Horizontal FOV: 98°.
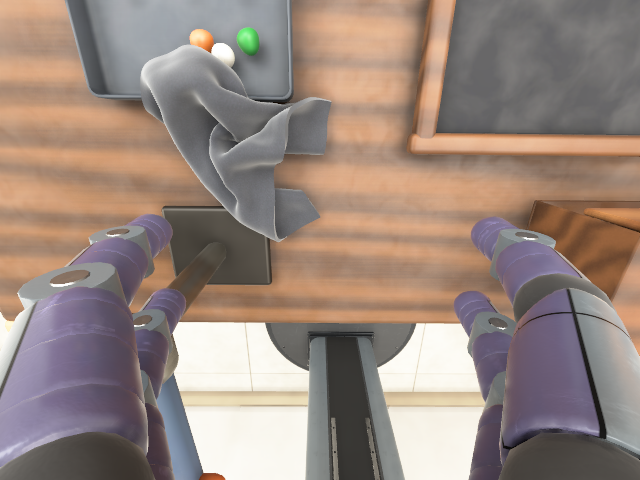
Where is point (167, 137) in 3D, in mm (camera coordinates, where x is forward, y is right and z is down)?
(314, -174, -117)

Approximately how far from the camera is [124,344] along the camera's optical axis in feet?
0.20

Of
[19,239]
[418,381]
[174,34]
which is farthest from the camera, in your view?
[418,381]

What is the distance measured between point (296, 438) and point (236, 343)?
0.53 m

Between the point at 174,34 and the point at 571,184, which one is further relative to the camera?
the point at 571,184

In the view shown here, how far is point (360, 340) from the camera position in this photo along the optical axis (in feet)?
3.42

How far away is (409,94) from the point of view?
300 mm

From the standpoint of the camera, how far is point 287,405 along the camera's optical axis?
1472 mm

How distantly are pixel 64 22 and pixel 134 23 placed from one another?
0.07 m

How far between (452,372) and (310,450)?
3.658 ft

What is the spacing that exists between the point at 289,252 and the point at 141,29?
11.00 inches

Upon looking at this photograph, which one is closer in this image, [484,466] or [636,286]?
[484,466]

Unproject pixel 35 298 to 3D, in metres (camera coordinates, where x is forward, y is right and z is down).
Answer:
(0.068, -0.070, 0.014)

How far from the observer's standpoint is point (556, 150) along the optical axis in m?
0.30

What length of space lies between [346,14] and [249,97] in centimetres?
12.6

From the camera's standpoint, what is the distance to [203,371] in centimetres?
148.7

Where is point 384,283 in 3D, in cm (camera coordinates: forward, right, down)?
(38.6, 9.0, 6.1)

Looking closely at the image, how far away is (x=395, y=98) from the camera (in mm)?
301

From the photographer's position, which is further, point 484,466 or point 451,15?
point 451,15

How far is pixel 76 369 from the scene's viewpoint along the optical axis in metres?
0.05

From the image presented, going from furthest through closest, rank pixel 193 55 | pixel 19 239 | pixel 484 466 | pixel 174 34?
pixel 19 239 → pixel 174 34 → pixel 193 55 → pixel 484 466

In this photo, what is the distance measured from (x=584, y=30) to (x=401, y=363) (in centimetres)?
149.2

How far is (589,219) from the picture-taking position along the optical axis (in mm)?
273
